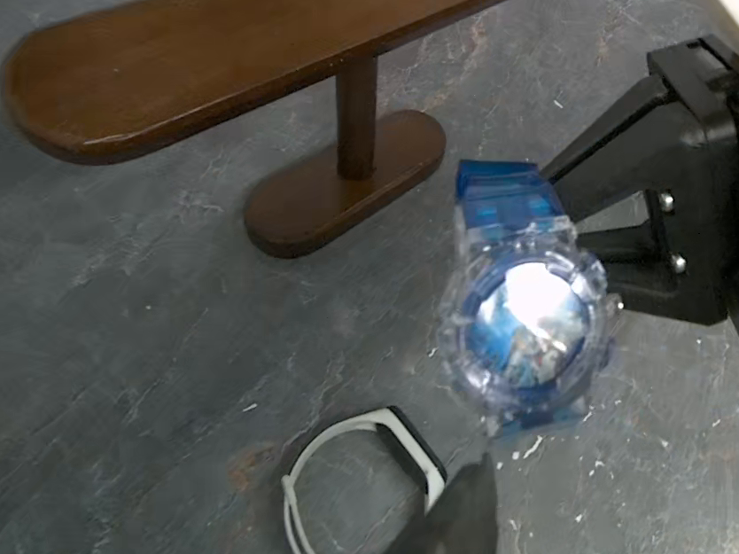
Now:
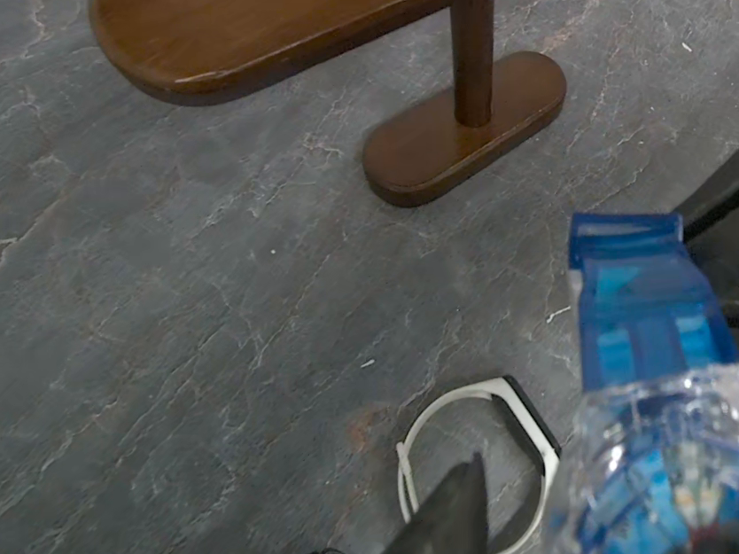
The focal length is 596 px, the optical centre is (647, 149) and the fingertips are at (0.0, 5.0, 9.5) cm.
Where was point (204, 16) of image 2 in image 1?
[112, 86]
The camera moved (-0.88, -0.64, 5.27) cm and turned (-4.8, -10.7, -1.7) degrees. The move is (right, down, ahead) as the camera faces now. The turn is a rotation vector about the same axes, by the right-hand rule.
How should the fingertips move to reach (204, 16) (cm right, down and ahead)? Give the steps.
Same point in image 1: (112, 86)
Lens distortion: small
With the camera's turn undone = (112, 86) rotated by (4.8, 10.7, 1.7) degrees = (283, 34)
Parallax in x = 283 - 204 = 79 px
Pixels from centre = 283 - 647 = -364 px
Depth = (focal length · move right - pixels from centre · move ahead) / parallax = (596 · (-0.88) - (-364) · 5.27) / 79 = (-524.48 - (-1918.28)) / 79 = 1393.8 / 79 = 17.6 cm
Right of the camera ≈ -13.1 cm
Down from the camera ≈ -3.7 cm
From the fingertips = (right, down, depth) - fingertips = (-13.1, -3.7, 17.6) - (0.0, 5.0, 9.5) = (-13.1, -8.7, 8.1) cm
Would closing now pinch that exact spot? no
